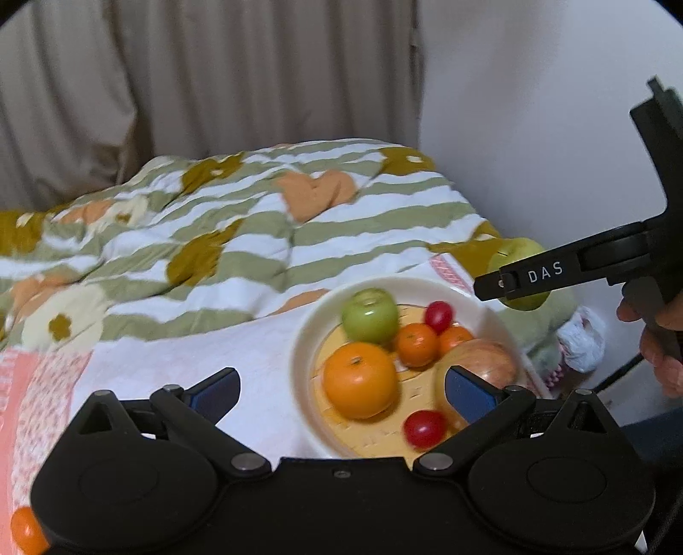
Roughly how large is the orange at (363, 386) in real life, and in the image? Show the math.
Actual size ≈ 5.7 cm
Edges: (343, 345), (377, 413)
Size in the image = sqrt((377 - 343)^2 + (413 - 345)^2) = 76 px
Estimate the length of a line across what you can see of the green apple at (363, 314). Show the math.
Actual size ≈ 4.8 cm
Edges: (341, 314), (398, 316)
Size in the image = sqrt((398 - 341)^2 + (316 - 314)^2) = 57 px
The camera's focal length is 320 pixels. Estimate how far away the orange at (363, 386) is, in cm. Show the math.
Distance = focal length * actual size / size in the image = 320 * 5.7 / 76 = 24.0 cm
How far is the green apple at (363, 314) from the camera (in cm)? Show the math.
Distance = focal length * actual size / size in the image = 320 * 4.8 / 57 = 26.9 cm
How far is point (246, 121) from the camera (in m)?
1.108
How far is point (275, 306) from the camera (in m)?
0.566
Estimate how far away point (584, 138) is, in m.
0.489
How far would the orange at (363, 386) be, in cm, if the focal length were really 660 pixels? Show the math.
Distance = focal length * actual size / size in the image = 660 * 5.7 / 76 = 49.5 cm
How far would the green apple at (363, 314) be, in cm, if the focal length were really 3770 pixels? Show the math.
Distance = focal length * actual size / size in the image = 3770 * 4.8 / 57 = 317.5 cm
